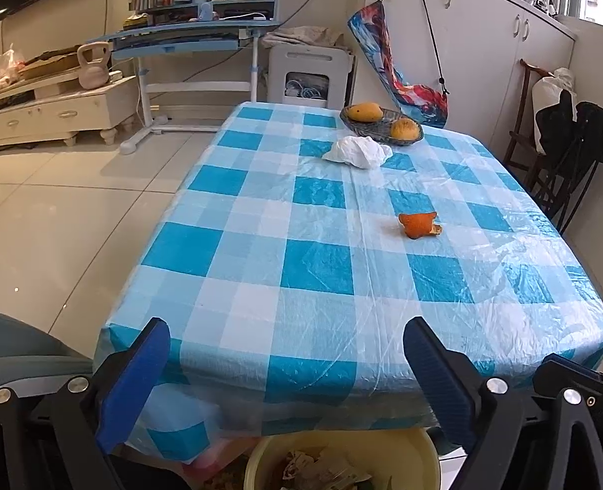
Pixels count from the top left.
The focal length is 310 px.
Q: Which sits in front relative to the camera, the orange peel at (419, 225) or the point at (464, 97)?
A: orange peel at (419, 225)
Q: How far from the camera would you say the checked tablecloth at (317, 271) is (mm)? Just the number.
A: 240
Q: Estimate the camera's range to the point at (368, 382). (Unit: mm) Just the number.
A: 177
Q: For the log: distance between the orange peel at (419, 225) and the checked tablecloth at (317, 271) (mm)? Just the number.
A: 116
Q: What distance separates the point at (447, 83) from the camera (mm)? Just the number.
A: 1173
